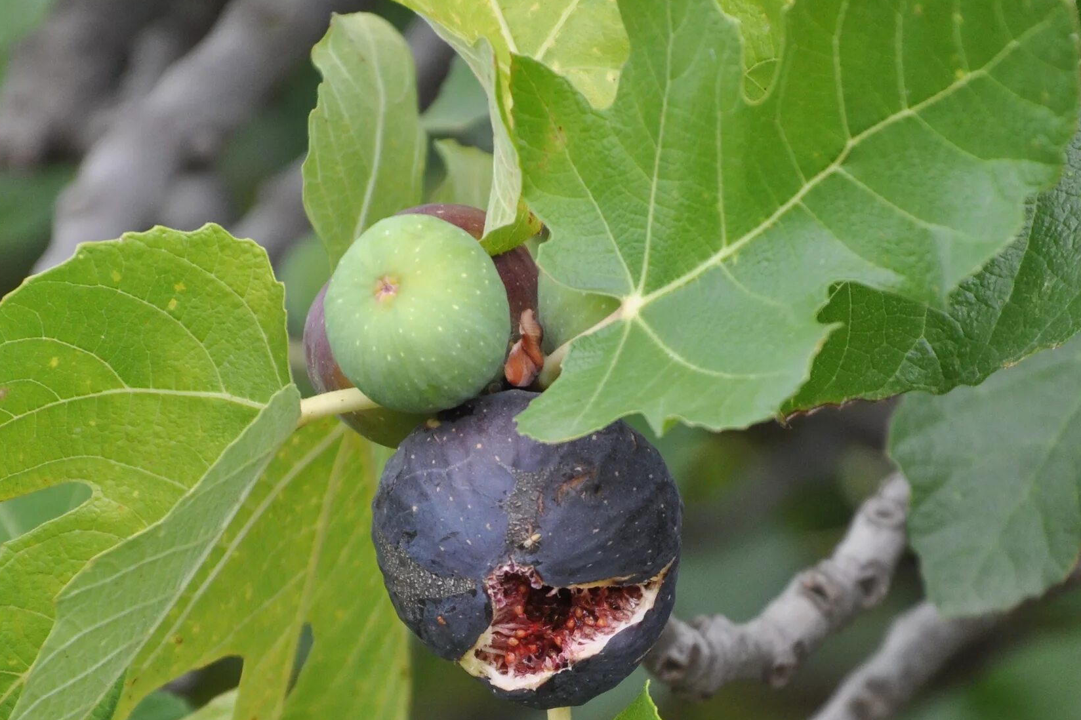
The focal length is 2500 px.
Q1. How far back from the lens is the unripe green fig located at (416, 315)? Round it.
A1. About 0.33m from the camera.

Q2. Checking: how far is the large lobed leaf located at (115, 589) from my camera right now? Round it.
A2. About 0.33m.

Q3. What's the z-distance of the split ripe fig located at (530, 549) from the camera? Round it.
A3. The split ripe fig located at (530, 549) sits about 0.33m away.

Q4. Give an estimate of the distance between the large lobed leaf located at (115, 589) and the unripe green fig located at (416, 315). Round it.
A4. I'd say 0.05m.

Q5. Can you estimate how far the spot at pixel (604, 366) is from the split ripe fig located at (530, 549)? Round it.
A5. Estimated: 0.03m.

